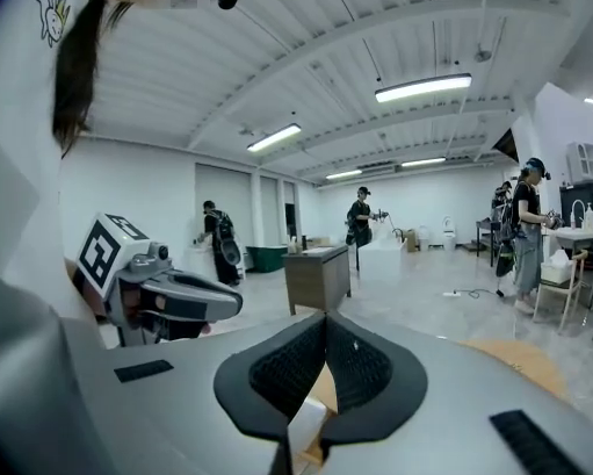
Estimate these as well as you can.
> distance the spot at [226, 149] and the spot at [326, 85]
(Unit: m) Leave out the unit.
2.71
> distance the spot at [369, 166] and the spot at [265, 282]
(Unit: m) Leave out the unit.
4.43
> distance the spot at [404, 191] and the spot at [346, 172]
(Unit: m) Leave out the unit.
2.01
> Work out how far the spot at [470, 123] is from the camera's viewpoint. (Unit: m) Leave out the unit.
2.01
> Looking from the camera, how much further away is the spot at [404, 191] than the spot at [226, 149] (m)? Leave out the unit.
1.12
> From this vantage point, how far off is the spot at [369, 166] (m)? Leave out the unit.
4.84
